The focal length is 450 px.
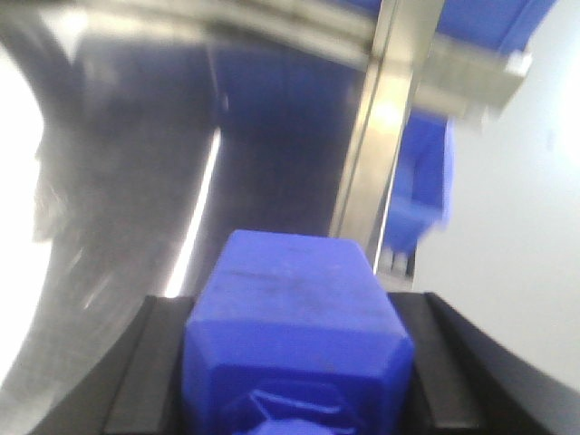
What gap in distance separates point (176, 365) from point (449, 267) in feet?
4.463

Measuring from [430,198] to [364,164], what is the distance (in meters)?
0.694

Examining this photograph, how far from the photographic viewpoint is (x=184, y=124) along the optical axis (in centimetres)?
45.4

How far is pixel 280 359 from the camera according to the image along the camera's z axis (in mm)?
73

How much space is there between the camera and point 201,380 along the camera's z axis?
7.3cm

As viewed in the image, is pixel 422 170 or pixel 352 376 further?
pixel 422 170

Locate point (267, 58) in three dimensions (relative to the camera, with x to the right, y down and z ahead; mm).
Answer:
(-27, -178, 550)

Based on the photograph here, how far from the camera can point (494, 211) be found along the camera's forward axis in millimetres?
1502

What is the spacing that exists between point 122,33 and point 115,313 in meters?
0.380

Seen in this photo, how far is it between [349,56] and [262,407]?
53.8 cm

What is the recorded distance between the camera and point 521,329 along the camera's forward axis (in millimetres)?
1228

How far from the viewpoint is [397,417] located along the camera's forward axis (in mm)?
78

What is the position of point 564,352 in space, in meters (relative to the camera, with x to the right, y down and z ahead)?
(0.731, 0.393, 1.213)

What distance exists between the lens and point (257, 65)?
0.537 metres

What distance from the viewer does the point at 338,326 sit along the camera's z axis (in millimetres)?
78

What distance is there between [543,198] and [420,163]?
0.594 m

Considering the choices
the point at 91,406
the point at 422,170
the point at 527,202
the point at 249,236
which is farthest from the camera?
the point at 527,202

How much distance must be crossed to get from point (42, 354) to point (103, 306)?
46 mm

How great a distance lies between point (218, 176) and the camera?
409 millimetres

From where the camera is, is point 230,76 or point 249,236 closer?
point 249,236

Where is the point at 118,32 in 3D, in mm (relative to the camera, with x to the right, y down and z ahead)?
(-210, -211, 555)

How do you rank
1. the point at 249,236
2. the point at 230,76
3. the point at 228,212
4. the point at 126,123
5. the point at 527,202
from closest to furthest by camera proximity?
1. the point at 249,236
2. the point at 228,212
3. the point at 126,123
4. the point at 230,76
5. the point at 527,202

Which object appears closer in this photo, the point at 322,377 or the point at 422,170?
the point at 322,377
